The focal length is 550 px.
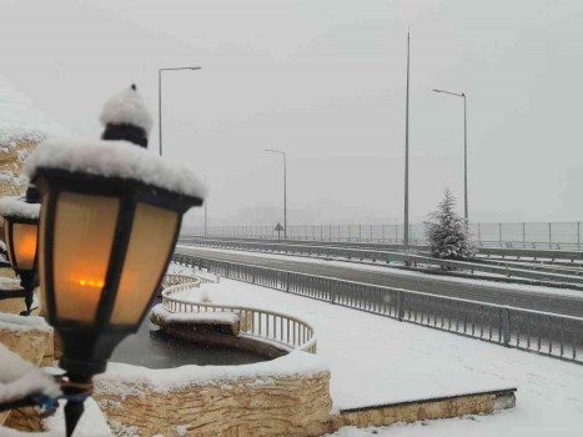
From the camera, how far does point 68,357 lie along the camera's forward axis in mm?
1538

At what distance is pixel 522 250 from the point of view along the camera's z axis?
120 feet

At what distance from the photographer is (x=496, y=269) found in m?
26.0

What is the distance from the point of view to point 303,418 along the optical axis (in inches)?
408

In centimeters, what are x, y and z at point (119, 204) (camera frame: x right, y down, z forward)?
(-47, -4, 146)

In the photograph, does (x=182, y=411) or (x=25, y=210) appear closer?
(x=25, y=210)

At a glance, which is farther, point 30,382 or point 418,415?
point 418,415

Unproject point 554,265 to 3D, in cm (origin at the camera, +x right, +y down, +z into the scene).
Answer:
(1459, 260, 3177)

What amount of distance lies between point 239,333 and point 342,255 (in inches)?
884

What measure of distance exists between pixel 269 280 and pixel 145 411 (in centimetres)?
1535

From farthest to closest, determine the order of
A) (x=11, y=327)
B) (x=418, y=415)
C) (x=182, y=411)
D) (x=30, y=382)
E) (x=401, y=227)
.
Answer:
(x=401, y=227), (x=418, y=415), (x=182, y=411), (x=11, y=327), (x=30, y=382)

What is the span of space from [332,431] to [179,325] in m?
7.33

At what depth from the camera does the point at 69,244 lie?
1488mm

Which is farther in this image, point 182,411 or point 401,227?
point 401,227

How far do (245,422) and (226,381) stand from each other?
90cm

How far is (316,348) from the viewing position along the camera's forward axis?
13.3 metres

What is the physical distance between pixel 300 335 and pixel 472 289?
1063cm

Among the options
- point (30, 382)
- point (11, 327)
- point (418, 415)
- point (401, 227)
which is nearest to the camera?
point (30, 382)

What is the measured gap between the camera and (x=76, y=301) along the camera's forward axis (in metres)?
1.51

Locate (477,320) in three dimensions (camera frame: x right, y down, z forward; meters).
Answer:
(5.19, 2.85, 15.85)

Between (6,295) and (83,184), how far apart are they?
2.69 m

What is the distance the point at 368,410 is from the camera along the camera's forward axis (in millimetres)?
10780

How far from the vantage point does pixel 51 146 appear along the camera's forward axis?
1423 millimetres
